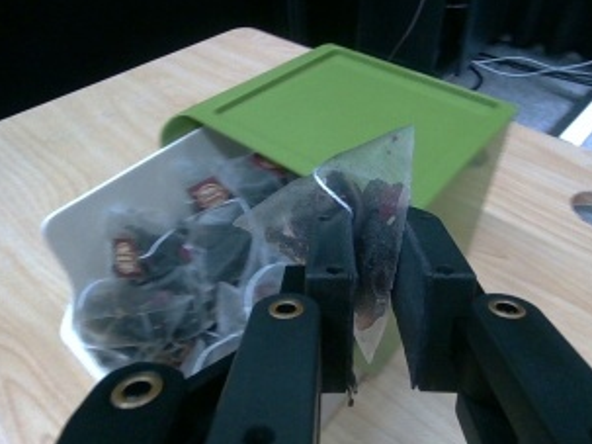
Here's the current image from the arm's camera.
In camera coordinates, pixel 84,282 has a depth of 23.0 cm.
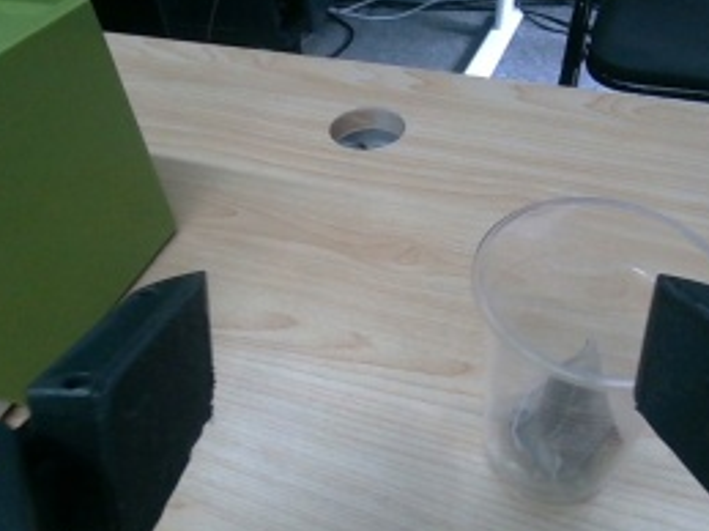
In camera coordinates, pixel 598,58 has a depth of 80.3 cm.
